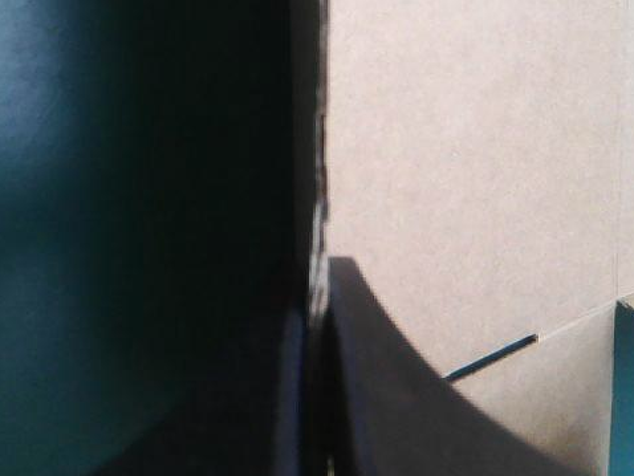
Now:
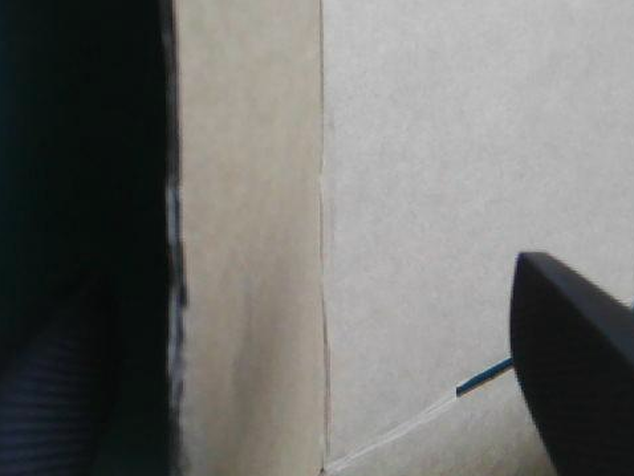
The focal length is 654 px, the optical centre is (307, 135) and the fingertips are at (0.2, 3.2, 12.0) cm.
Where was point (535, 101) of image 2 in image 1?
[502, 107]
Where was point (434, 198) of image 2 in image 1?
[408, 195]
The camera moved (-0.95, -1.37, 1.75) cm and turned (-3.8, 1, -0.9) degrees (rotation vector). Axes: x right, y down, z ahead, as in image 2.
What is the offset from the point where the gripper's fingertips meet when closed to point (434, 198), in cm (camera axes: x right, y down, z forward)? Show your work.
In image 1: (408, 195)
Lens distortion: small
Without the rotation = (408, 195) rotated by (3.8, -1, 0.9) degrees = (395, 153)
Disparity in y = 153 - 198 = -45 px
Pixels from centre = 153 - 135 = 18 px
Depth = (focal length × move down - pixels from centre × move ahead) / disparity = (654 × (-1.37) - 18 × 1.75) / (-45) = (-895.98 - 31.5) / (-45) = -927.48 / (-45) = 20.6 cm
Right of the camera = (x - centre x) × depth / focal length = (434 - 307) × 20.6 / 654 = 4.0 cm
Down from the camera = (y - centre y) × depth / focal length = (198 - 135) × 20.6 / 654 = 2.0 cm
From the fingertips = (right, down, depth) - fingertips = (4.0, 2.0, 20.6) - (0.2, 3.2, 12.0) = (3.8, -1.2, 8.6) cm
Would the fingertips close on that exact spot? no
